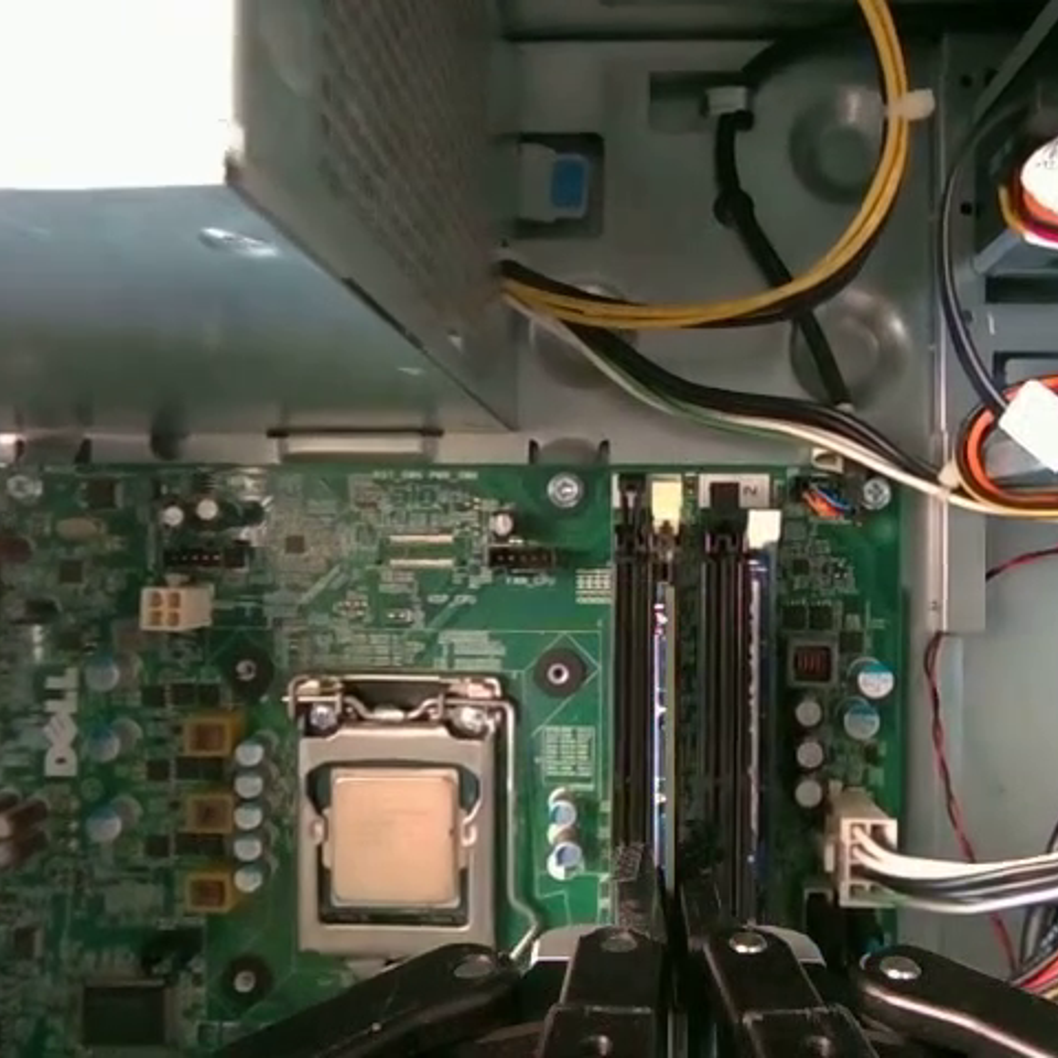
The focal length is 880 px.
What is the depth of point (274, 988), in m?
0.21
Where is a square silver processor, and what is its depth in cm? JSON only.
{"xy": [391, 854], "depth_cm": 20.2}
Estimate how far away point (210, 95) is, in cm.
6.6
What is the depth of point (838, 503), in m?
0.20
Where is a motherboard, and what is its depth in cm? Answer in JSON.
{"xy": [270, 732], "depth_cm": 20.7}
